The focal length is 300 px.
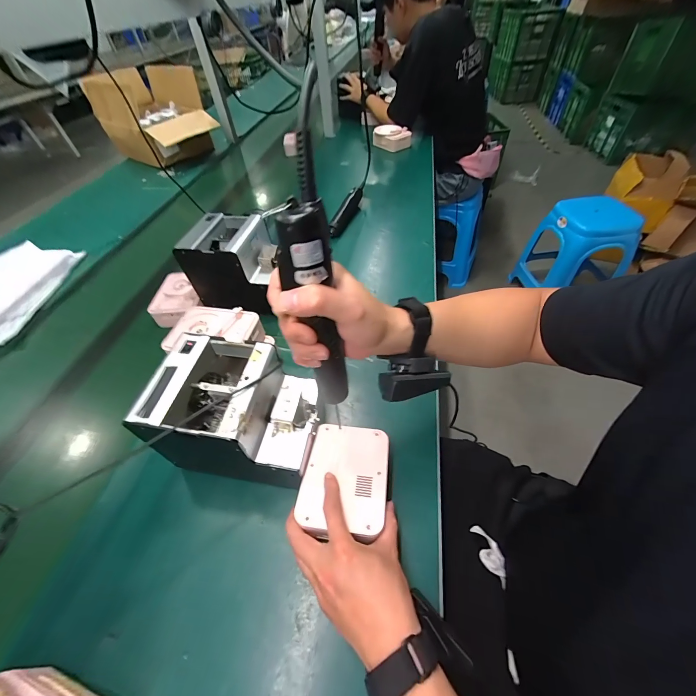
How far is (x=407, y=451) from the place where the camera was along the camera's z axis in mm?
459

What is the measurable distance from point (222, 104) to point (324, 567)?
61.24 inches

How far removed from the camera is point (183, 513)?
0.391 m

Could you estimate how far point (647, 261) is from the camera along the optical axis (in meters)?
1.557

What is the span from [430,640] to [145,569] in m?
0.319

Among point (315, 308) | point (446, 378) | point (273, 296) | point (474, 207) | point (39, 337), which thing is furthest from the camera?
point (474, 207)

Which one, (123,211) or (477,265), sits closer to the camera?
(123,211)

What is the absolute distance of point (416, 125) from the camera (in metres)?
1.463

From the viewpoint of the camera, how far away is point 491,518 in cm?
44.9

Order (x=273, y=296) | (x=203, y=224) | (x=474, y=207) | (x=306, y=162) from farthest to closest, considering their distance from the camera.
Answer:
(x=474, y=207), (x=203, y=224), (x=273, y=296), (x=306, y=162)

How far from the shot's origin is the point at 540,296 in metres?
0.351

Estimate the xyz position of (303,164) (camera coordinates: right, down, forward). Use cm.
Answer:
(-2.8, -11.6, 19.2)

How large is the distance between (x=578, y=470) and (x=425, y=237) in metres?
0.815

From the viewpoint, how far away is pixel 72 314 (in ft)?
2.233

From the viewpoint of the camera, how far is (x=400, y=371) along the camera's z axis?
300mm

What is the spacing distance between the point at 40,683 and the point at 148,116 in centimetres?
165.2

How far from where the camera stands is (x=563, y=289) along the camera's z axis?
0.338m

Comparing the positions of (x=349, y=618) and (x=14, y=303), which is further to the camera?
(x=14, y=303)

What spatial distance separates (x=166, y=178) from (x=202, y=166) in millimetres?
165

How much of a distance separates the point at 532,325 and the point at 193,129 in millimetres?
1391

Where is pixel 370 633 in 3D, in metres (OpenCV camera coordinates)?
(0.019, 0.242, 0.259)

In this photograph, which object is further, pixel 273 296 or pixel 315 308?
pixel 273 296

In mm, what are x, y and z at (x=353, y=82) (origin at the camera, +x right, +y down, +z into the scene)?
(22, -1129, 1297)
